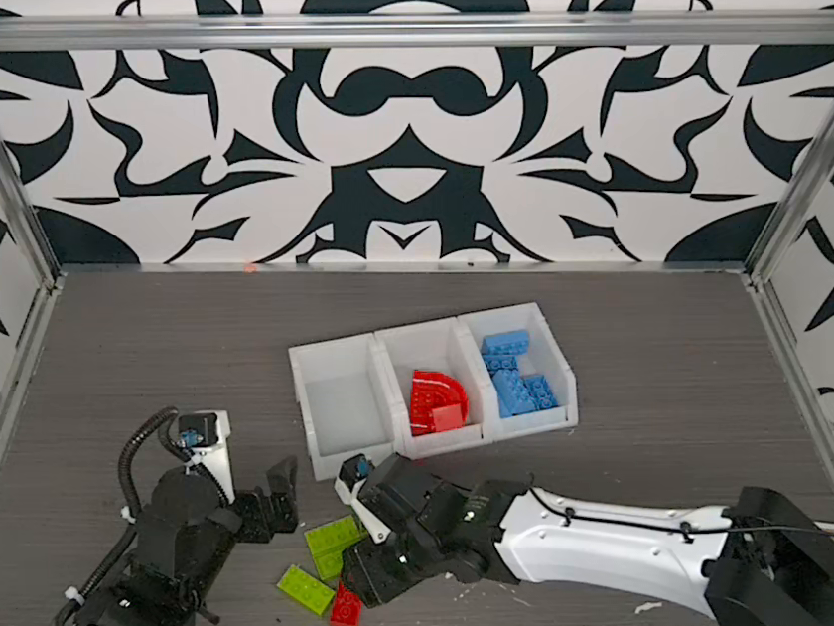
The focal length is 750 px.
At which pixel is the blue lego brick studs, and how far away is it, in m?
(497, 351), 1.104 m
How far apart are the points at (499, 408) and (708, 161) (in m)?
0.524
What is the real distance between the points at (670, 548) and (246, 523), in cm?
40.9
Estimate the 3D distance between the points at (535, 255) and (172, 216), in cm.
60.8
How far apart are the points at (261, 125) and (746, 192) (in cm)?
75.6
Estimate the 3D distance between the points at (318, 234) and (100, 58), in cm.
41.3
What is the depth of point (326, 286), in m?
1.248
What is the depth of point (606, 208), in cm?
121.1
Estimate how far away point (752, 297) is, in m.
1.255
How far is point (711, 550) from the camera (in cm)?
49.5
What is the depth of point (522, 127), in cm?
109.6
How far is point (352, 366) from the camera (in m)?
1.062
